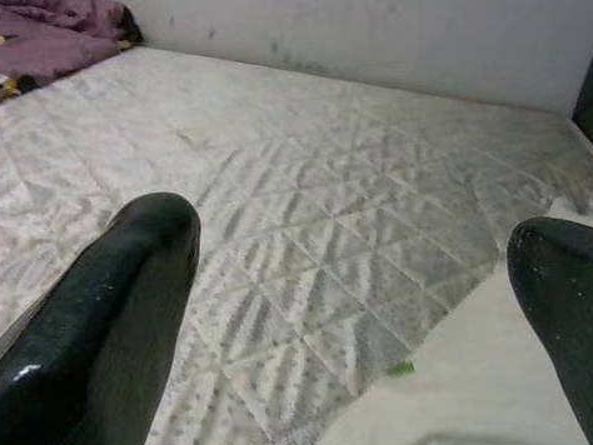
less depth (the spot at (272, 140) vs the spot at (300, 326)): spot at (300, 326)
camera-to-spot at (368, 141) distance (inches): 42.5
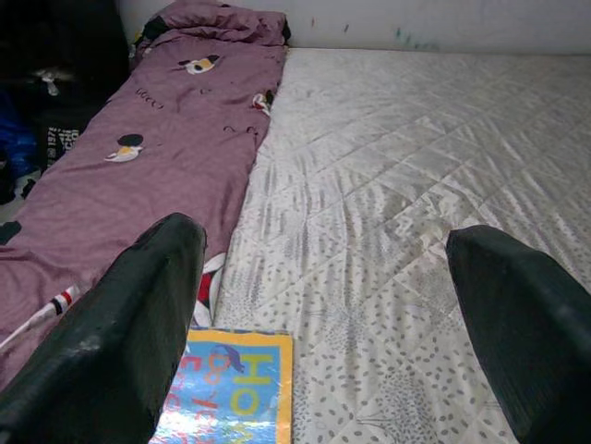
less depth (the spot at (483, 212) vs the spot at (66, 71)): spot at (483, 212)
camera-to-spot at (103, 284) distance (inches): 2.6
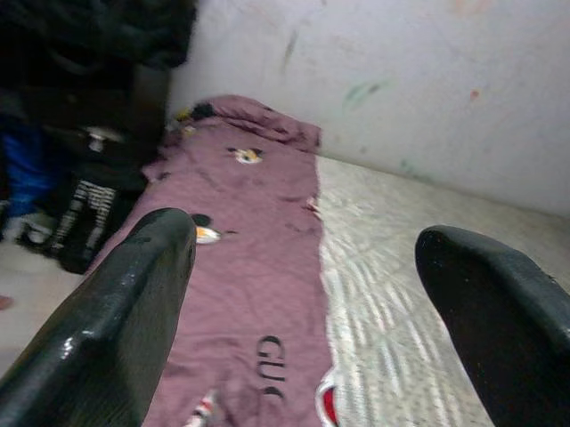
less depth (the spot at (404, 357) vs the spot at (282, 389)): spot at (282, 389)
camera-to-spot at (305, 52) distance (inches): 52.3
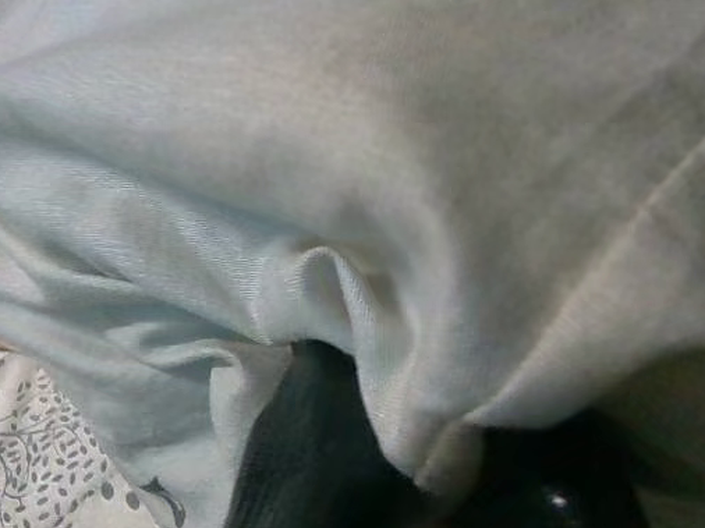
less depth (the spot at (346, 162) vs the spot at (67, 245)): spot at (346, 162)
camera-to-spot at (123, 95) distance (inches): 3.0
